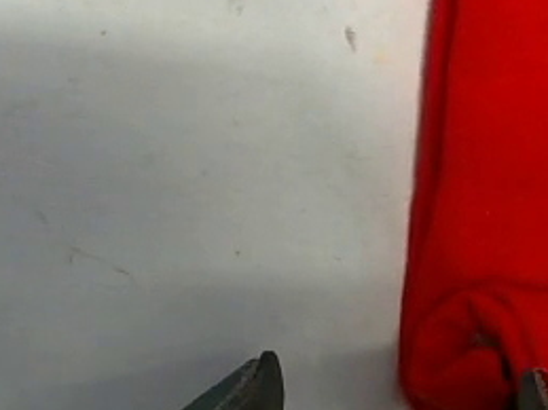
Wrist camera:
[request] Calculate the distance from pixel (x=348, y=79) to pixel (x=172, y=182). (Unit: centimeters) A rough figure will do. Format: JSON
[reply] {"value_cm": 4}
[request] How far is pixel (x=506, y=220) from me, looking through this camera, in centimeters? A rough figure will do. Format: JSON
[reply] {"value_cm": 18}
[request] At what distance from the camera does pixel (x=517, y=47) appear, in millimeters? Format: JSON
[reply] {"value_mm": 167}
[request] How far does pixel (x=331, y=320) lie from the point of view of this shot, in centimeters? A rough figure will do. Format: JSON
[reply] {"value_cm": 16}
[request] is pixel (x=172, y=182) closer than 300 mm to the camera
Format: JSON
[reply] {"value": true}
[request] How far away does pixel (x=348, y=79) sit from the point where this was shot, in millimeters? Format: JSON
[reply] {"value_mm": 155}
